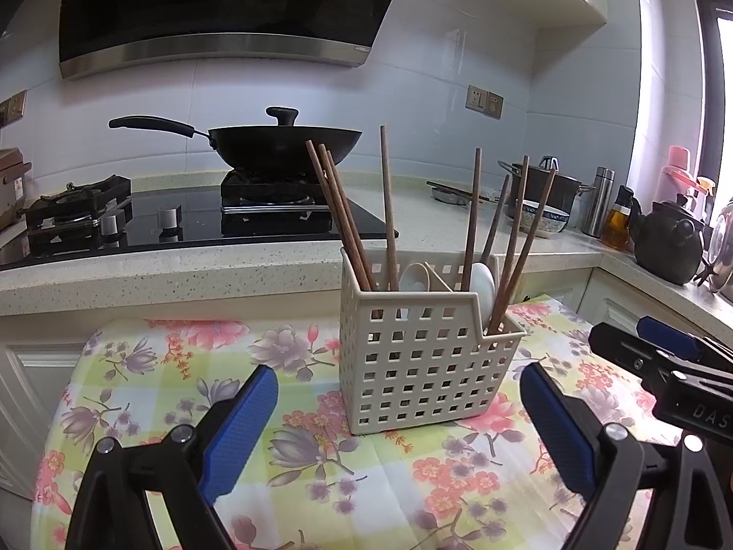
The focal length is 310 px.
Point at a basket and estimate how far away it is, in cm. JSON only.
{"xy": [418, 361], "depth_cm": 23.0}
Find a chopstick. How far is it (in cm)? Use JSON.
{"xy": [469, 256], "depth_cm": 27.5}
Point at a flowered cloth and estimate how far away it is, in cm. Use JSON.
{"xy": [461, 513], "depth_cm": 19.3}
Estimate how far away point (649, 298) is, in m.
0.58
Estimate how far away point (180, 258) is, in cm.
30.5
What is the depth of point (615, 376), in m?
0.37
